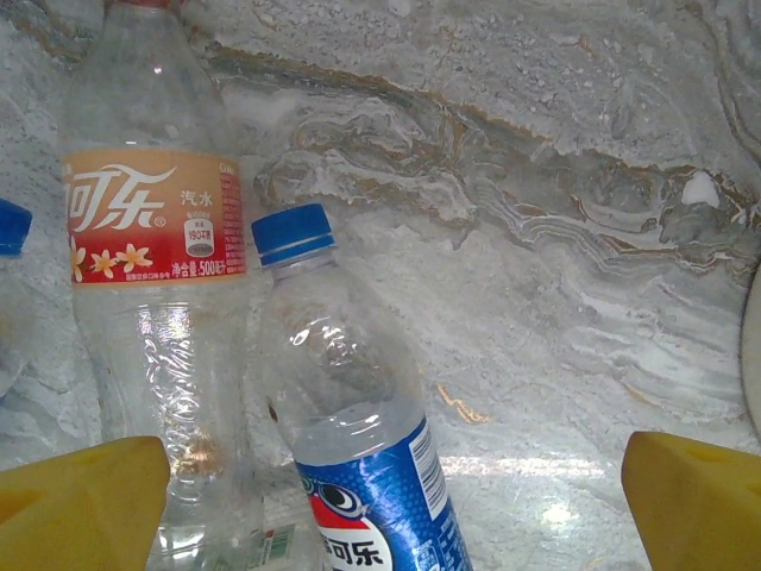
### For a 4 cm opening, is the blue cap @ <287, 234> narrow enough? True or false?
true

### Next: overall length of the blue cap @ <287, 234>.
Approximately 2.9 cm.

### how far away is the blue cap @ <287, 234> from the camera in this shot
17.5 cm.

### I'd like to know the distance between the blue cap @ <287, 234> and the blue label @ <382, 506>.
Around 10.7 cm, point to point.

